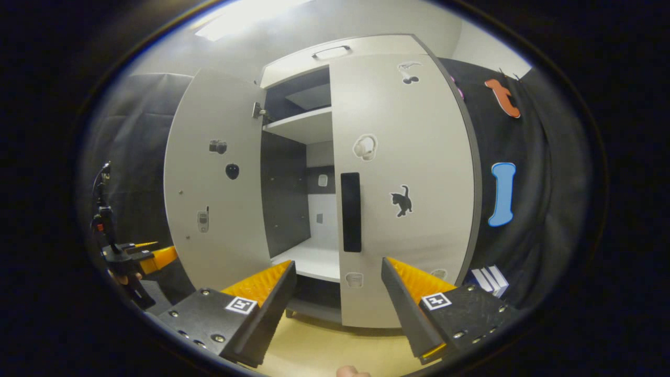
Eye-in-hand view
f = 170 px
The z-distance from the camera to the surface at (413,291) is 8.4 centimetres.
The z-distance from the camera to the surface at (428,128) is 23.9 centimetres.
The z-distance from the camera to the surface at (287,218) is 56.8 centimetres.
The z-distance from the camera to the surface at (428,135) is 24.1 centimetres.
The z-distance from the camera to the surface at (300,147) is 63.4 centimetres.
